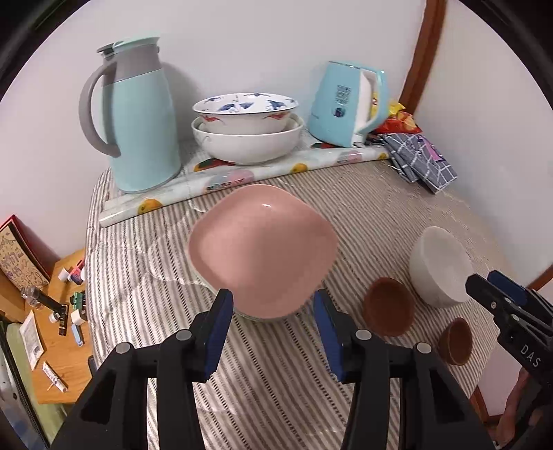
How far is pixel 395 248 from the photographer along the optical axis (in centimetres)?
29.3

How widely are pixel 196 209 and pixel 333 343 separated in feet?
0.859

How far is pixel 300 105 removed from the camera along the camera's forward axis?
45.5 cm

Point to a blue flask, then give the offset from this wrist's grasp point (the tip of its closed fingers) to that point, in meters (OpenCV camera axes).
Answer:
(138, 118), offset (-0.178, -0.197, 0.074)

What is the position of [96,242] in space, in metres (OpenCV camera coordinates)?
(-0.258, 0.002, 0.232)

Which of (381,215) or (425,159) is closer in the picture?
(381,215)

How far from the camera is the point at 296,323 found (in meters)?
0.214

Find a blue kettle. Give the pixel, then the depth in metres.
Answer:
(346, 104), 0.357 metres

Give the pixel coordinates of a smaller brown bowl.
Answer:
(456, 341)

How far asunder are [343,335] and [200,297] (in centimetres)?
17.9

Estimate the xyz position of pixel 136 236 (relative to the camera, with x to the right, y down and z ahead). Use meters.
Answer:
(-0.187, -0.006, 0.246)

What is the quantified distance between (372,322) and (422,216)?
0.288 m

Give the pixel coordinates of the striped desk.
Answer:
[277,391]

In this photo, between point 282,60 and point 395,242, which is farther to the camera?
point 282,60

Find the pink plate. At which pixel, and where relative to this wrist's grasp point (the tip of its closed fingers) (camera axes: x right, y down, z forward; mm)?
(263,249), offset (-11, -24, 116)

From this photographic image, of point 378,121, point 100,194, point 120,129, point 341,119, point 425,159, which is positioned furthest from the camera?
point 425,159

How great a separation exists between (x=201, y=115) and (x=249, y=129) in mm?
80

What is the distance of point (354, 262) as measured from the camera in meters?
0.269

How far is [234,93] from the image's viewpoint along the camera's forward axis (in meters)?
0.363

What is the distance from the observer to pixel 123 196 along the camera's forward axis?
0.278 m

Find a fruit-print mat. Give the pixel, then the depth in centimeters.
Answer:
(221, 180), 29.7 centimeters

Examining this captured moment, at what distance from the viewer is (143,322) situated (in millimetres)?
189

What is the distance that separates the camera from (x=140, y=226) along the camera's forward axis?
0.257 metres
